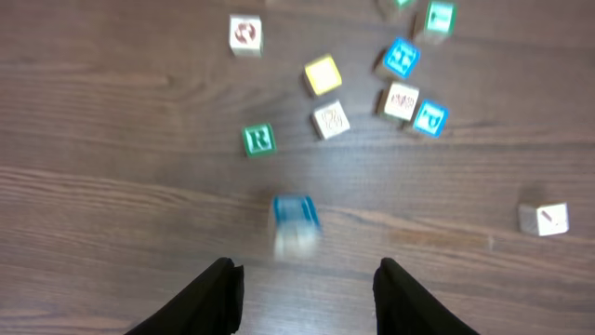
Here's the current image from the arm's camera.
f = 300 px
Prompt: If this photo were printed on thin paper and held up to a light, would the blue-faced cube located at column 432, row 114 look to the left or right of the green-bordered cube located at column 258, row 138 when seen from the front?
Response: Right

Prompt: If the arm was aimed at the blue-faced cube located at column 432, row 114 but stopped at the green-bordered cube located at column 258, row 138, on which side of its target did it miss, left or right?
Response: Left

